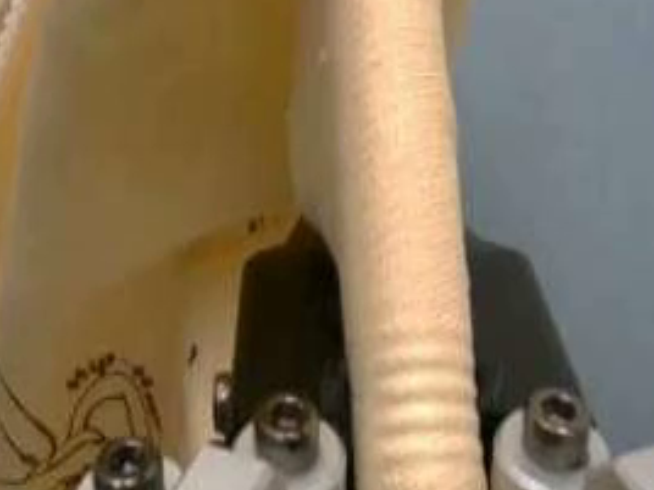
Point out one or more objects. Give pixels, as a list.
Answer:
- cream hanger (386, 123)

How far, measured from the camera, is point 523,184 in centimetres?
78.9

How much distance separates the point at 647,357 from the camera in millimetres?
683

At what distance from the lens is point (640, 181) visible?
0.683 meters

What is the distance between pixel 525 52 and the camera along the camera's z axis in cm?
77.9

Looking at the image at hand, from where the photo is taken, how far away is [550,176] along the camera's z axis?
76.1 centimetres

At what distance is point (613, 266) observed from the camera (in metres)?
0.708
